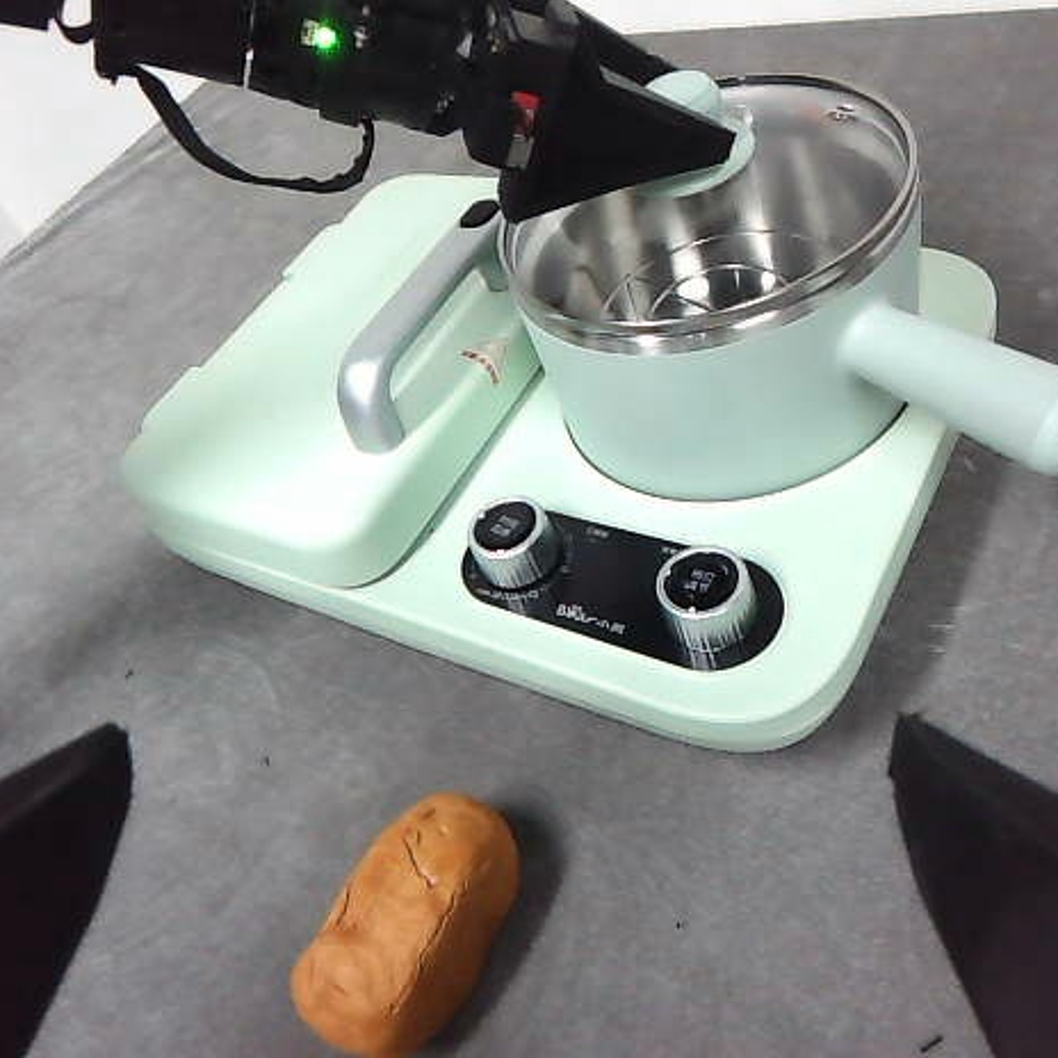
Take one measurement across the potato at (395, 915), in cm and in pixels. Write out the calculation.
Actual size ≈ 5.6 cm
Endpoints: (345, 885), (481, 968)
Size in the image = sqrt((481 - 345)^2 + (968 - 885)^2) = 159 px
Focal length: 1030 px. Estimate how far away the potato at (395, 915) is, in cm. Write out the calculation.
Depth = focal length * actual size / size in the image = 1030 * 5.6 / 159 = 36.3 cm
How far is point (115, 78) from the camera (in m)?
0.34
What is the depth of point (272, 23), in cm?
32.4
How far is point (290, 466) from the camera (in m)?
0.46
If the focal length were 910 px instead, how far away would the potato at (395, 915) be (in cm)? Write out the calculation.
Depth = focal length * actual size / size in the image = 910 * 5.6 / 159 = 32.1 cm
